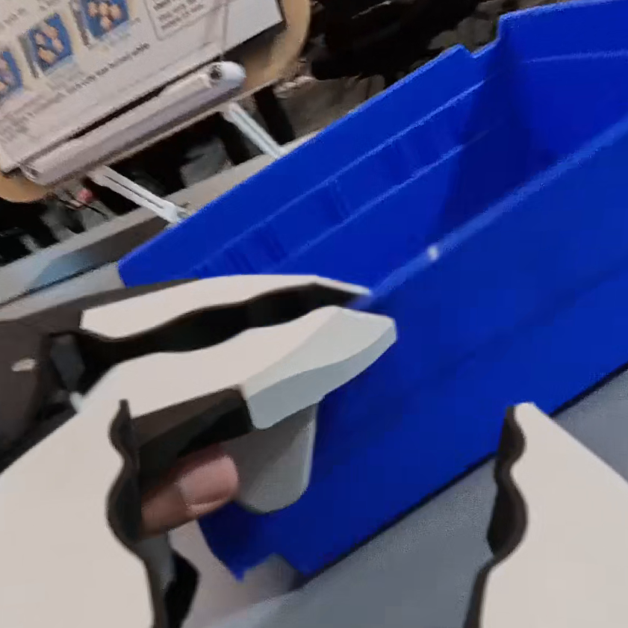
(1) What's the camera's distance to point column 195, row 626 in cm? A rough figure will do.
Solution: 25 cm
(2) Distance of point column 401, row 555 from the lens in cm? A rough figure will do.
Solution: 23 cm
(3) Which of point column 166, row 4 and point column 349, row 204 is the camera farther from?
Solution: Point column 166, row 4
(4) Please tell me the depth of point column 529, row 423 as seen from the camera. Measure in cm. A rough figure will do.
Solution: 11 cm
(5) I'd like the distance from the camera to point column 405, row 149. Measure in cm. A rough figure will do.
Solution: 40 cm
(6) If I drew a straight line from point column 405, row 149 to point column 401, row 555, how long would it be in cm? A rough figure will do.
Solution: 26 cm
(7) If you stretched a string from point column 349, row 204 straight to point column 166, row 4, how long would it be in cm? A rough figure will do.
Solution: 23 cm
